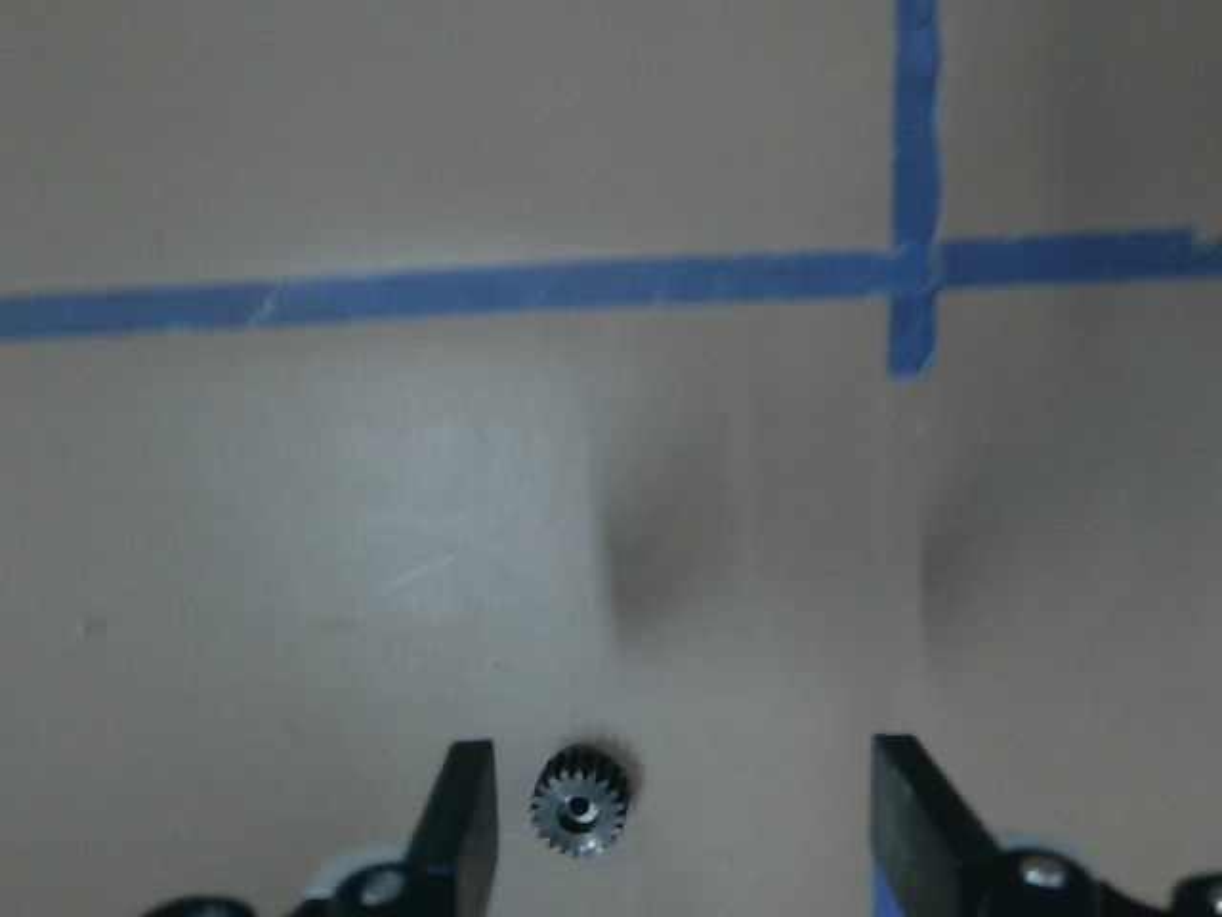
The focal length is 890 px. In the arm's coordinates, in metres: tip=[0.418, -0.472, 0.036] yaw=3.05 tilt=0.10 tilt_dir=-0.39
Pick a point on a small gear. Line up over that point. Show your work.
Small gear: pixel (579, 801)
Spot straight below the gripper: (684, 694)
Offset right in the image ~ -0.025 m
Offset up in the image ~ -0.024 m
Image right, in the arm's axes = (cos(yaw), sin(yaw)) = (cos(3.05), sin(3.05)) = (-0.996, 0.091)
Image up, in the arm's axes = (-sin(yaw), cos(yaw)) = (-0.091, -0.996)
Move = offset right * image right + offset up * image up = -0.025 * (-0.996, 0.091) + (-0.024) * (-0.091, -0.996) = (0.027, 0.022) m
Goal = tip + move = (0.418, -0.472) + (0.027, 0.022) = (0.445, -0.450) m
Length of the move = sqrt(0.027**2 + 0.022**2) = 0.035 m
Already lined up (within 0.02 m)? 0.035 >= 0.02, so no
